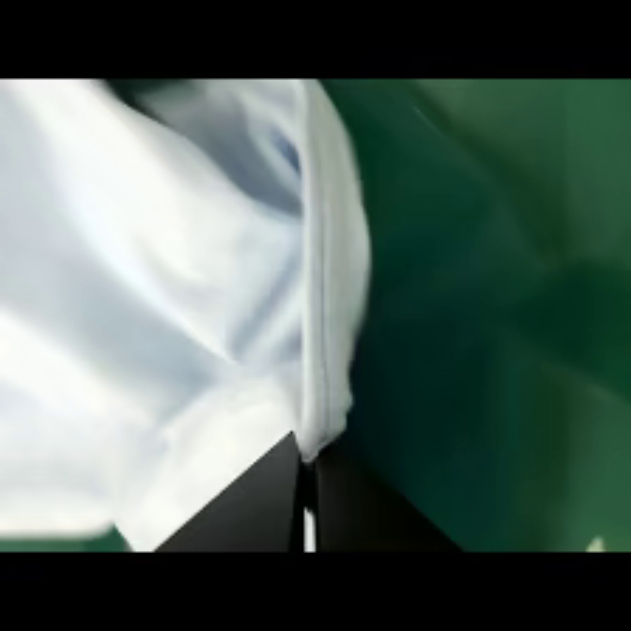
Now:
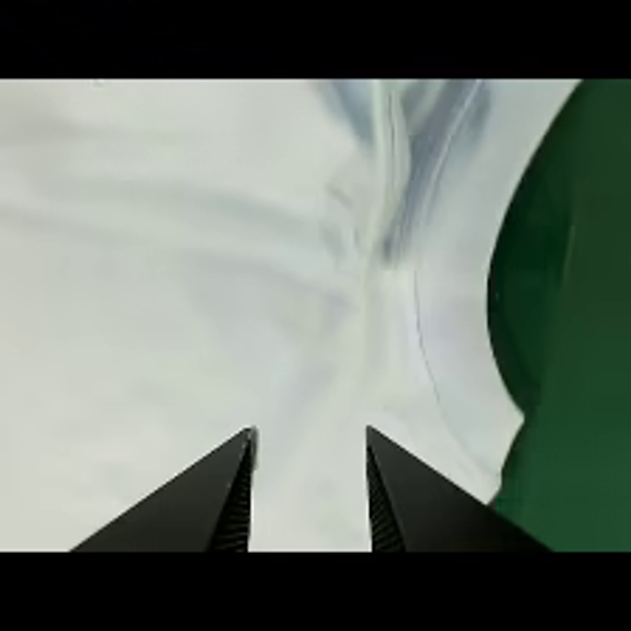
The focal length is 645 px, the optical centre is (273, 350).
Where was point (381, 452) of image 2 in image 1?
on the gripper
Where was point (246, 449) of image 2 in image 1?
on the gripper
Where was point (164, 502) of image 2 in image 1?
on the gripper
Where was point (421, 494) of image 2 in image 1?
on the gripper
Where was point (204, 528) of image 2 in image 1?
on the gripper
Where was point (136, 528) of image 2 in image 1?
on the gripper
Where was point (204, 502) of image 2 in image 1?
on the gripper
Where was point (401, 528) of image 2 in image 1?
on the gripper
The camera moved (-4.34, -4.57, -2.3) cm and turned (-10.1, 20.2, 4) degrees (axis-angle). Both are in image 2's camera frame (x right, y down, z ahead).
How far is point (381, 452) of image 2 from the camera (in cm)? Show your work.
Match in image 1: it moves with the camera, so can't triangulate
Depth ≈ 15.8 cm
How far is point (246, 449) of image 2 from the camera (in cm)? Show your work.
Match in image 1: it moves with the camera, so can't triangulate
Depth ≈ 15.3 cm
